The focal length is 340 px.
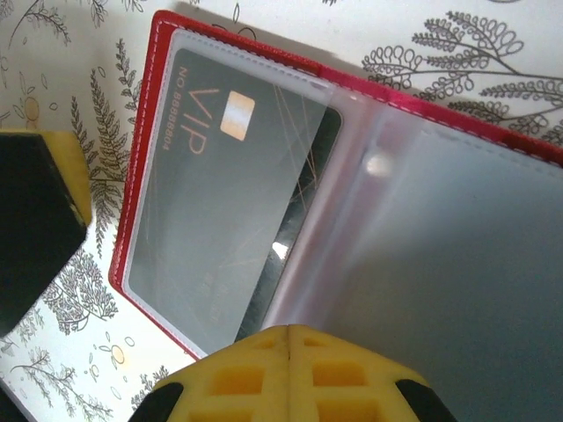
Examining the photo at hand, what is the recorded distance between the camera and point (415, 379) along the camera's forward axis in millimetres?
63

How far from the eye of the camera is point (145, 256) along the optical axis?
12.7 cm

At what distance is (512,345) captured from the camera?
7.2cm

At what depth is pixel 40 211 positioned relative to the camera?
0.100m

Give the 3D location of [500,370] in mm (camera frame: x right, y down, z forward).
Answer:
(48, 35, 75)

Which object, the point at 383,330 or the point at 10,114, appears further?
the point at 10,114

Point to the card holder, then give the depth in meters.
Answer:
(167, 53), 0.106 meters

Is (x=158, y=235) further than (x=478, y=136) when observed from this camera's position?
Yes

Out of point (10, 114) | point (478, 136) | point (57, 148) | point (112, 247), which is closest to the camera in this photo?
point (478, 136)

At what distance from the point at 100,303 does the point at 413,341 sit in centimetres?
13.8

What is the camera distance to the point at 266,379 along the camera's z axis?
65 millimetres

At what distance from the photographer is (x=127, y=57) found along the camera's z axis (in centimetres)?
12.2

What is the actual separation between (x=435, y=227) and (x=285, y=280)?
4.2 cm

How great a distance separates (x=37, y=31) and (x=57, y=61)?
0.75 inches

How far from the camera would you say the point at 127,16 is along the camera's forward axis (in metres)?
0.119

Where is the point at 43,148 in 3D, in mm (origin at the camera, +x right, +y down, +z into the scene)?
(-69, -18, 98)

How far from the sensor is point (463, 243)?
0.242 feet

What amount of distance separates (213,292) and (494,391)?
0.080m
